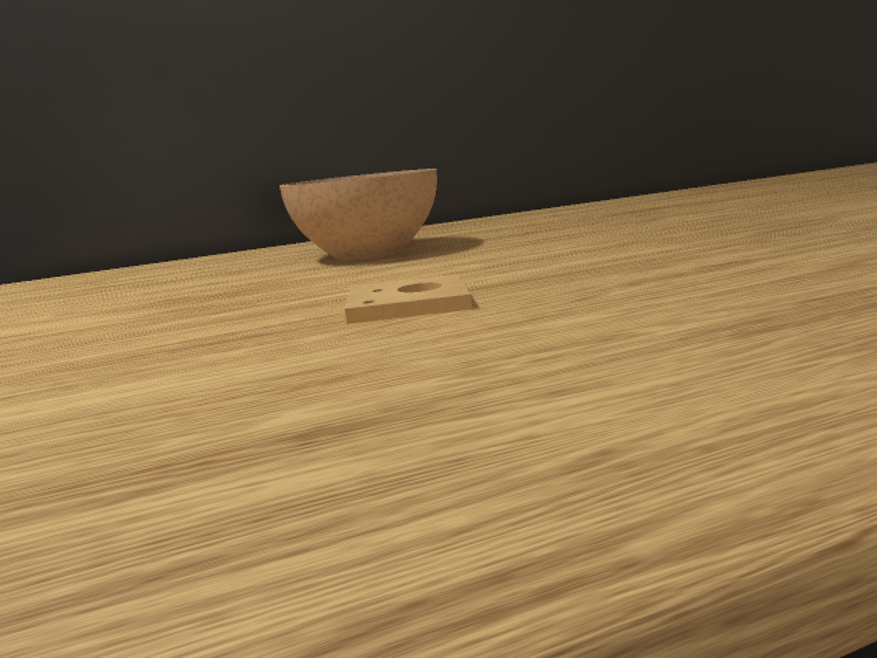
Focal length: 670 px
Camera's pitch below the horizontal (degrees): 15 degrees
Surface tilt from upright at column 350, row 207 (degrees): 17 degrees
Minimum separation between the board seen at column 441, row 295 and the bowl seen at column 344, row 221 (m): 0.14 meters
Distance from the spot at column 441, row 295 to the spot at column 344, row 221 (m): 0.22 meters
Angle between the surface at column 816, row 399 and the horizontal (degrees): 0 degrees
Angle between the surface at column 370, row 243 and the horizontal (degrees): 47 degrees
